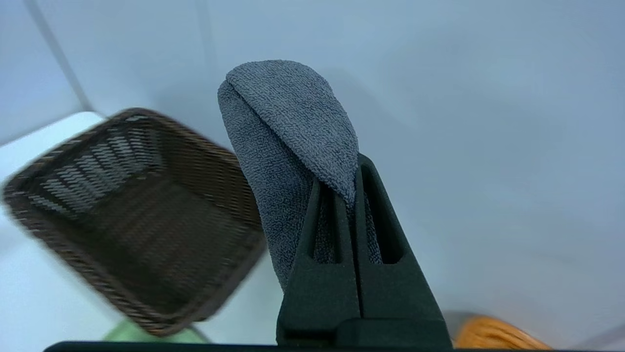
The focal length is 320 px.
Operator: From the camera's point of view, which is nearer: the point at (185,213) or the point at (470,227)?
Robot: The point at (470,227).
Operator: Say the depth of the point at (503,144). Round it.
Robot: 21 centimetres.
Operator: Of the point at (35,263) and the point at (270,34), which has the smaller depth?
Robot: The point at (270,34).
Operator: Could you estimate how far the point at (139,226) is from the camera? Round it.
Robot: 45 centimetres.
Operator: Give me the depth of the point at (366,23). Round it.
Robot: 22 centimetres.
